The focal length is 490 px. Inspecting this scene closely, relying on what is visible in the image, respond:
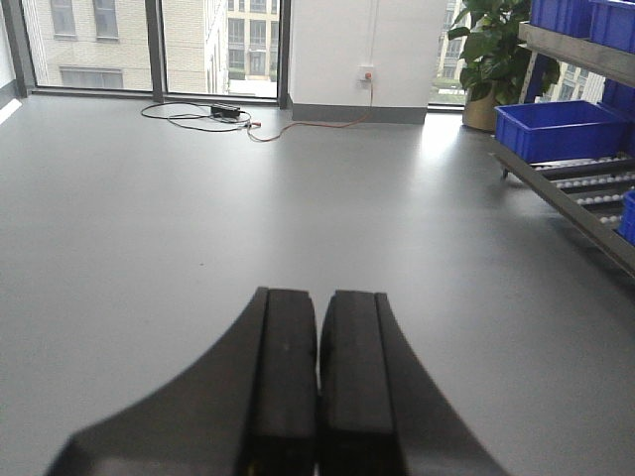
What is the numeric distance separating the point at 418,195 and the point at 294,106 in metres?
1.221

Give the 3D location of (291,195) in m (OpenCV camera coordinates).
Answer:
(-0.063, -0.094, 2.240)

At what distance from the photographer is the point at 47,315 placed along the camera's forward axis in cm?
144.5

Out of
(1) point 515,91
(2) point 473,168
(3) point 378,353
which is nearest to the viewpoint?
(3) point 378,353

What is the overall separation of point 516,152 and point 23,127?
8.526 ft

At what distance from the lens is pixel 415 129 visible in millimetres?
3224

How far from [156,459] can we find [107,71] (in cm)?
367.3

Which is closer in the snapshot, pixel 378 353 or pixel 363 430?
pixel 363 430

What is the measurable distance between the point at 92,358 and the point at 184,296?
1.080 feet

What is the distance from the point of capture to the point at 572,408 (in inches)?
50.44

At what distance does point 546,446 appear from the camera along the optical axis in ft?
3.846

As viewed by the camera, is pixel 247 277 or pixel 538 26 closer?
pixel 247 277

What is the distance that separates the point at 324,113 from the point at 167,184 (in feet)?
4.454

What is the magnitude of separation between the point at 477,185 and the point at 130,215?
1.669m

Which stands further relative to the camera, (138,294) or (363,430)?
(138,294)

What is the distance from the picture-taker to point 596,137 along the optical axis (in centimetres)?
223.0

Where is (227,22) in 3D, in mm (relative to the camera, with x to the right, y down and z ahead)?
(-509, -1283, 3258)

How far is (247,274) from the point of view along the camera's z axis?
5.537 feet

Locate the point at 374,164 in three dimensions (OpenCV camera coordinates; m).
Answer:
(0.375, -0.283, 2.645)

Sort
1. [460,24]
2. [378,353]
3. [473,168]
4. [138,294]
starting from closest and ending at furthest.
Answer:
[378,353]
[138,294]
[473,168]
[460,24]

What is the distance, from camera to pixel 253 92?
3470 mm

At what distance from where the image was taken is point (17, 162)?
2360 mm

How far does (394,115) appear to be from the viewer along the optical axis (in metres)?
3.304
